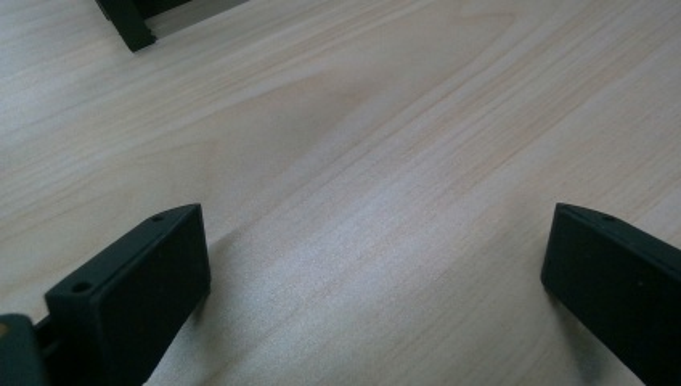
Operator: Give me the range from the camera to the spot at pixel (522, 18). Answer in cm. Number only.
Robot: 20.8
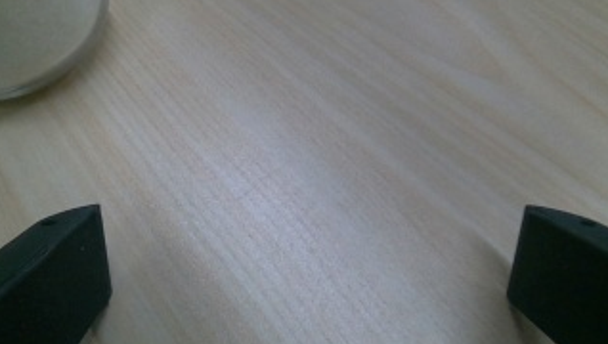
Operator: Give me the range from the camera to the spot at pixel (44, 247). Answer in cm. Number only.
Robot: 7.3
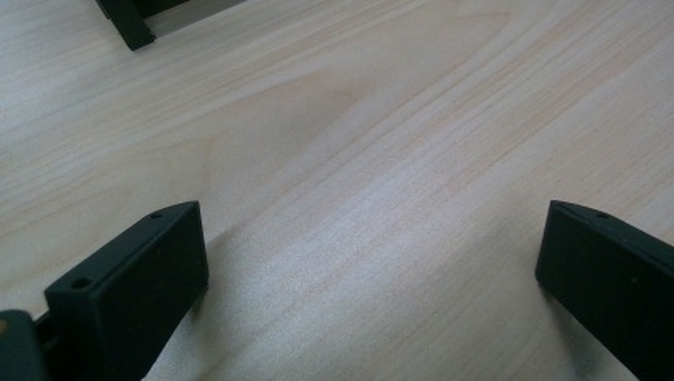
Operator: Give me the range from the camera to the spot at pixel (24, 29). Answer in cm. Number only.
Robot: 21.4
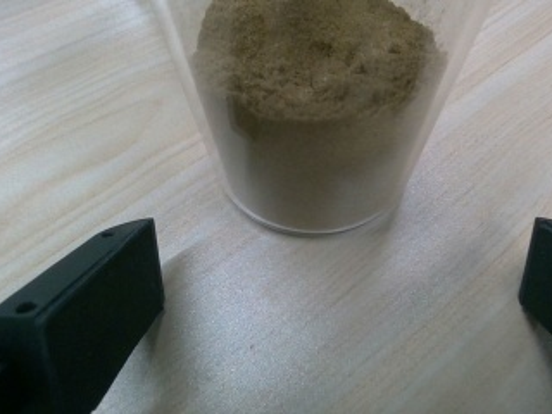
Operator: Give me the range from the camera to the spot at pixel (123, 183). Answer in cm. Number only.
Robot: 13.6
